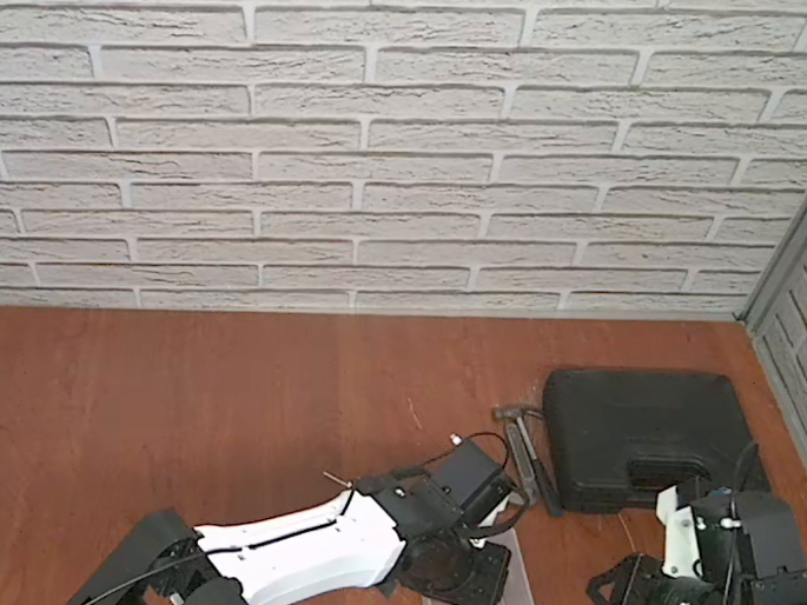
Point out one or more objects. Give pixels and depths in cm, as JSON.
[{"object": "black plastic tool case", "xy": [601, 424], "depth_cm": 105.2}]
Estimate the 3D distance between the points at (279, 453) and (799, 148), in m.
0.75
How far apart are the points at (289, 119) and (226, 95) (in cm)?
8.0
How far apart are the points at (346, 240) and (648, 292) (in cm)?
45.4
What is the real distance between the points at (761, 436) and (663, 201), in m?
0.33
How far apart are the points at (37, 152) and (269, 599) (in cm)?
72.8
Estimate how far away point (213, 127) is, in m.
1.04
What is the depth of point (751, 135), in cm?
104.6
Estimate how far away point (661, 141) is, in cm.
105.7
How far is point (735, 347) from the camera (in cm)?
121.4
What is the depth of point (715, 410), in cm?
106.5
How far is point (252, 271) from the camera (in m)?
1.22
